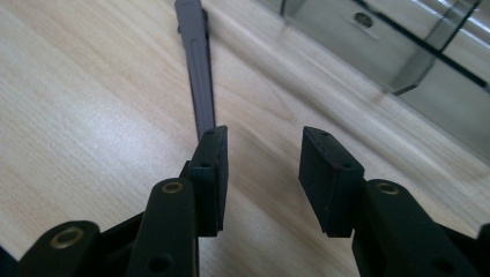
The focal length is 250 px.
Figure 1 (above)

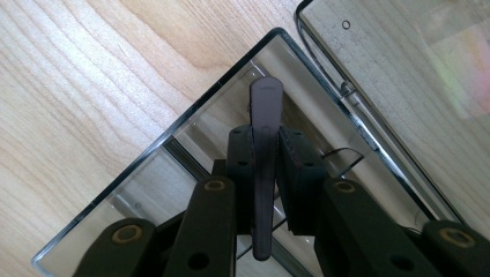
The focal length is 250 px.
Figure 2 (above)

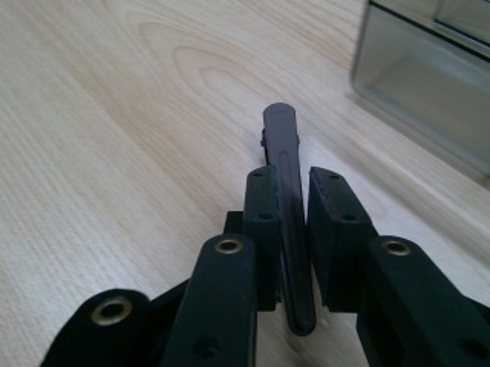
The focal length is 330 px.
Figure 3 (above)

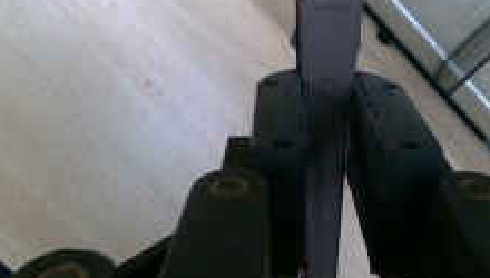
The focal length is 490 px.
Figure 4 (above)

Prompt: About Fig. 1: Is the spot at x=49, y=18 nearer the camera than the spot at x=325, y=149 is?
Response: no

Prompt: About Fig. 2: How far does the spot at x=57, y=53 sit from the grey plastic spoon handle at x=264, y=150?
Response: 11.1 centimeters

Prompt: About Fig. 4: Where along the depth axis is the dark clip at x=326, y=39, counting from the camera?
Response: 8.8 centimeters

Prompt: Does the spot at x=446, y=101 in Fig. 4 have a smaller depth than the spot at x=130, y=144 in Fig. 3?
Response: no

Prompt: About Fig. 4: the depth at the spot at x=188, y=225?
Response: 6.4 centimeters

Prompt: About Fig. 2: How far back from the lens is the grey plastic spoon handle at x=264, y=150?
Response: 9.6 centimeters

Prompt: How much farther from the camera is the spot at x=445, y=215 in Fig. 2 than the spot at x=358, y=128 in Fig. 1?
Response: 2.4 centimeters

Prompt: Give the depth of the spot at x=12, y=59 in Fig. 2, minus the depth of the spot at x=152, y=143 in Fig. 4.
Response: -6.3 centimeters

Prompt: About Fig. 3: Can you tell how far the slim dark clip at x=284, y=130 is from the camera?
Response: 10.5 centimeters

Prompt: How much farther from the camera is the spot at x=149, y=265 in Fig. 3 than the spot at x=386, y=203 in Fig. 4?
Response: 3.4 centimeters

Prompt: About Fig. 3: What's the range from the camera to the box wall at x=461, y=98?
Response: 9.5 centimeters

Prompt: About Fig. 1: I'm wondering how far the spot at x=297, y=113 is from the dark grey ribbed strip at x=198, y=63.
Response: 5.2 centimeters

